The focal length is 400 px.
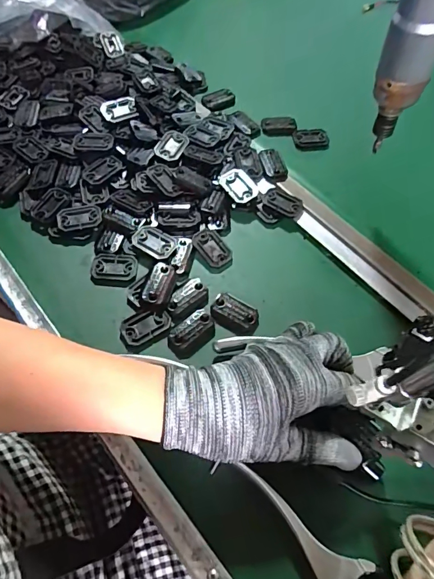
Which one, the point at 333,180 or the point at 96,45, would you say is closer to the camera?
the point at 333,180

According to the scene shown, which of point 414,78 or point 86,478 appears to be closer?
point 414,78

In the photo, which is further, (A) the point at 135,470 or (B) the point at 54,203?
(B) the point at 54,203

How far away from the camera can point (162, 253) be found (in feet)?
1.235

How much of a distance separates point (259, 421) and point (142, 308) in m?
0.158

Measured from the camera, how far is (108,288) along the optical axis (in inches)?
14.45

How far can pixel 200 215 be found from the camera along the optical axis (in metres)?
0.399

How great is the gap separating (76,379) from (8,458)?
0.519ft

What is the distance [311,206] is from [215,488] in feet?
0.939

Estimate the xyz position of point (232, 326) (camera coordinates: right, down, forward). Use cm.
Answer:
(1.4, 3.3, 35.1)

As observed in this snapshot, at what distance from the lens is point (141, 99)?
450 millimetres

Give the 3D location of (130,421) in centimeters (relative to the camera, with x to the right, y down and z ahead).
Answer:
(-5.5, 8.5, 25.4)

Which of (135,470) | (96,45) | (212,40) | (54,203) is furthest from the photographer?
(212,40)

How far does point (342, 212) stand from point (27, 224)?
326 millimetres

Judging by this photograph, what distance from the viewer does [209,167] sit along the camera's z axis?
1.394 ft

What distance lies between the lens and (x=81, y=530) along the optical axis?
13.34 inches

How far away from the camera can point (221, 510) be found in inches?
11.00

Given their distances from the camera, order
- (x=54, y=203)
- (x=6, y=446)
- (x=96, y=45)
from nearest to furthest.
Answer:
(x=6, y=446) → (x=54, y=203) → (x=96, y=45)

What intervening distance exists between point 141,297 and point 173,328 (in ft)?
0.136

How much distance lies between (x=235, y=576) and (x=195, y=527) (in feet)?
0.128

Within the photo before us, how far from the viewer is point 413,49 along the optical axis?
28.5cm

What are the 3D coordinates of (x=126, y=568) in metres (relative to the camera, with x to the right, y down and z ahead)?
(-0.084, 0.259, 0.369)

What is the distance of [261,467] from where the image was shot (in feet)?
0.948
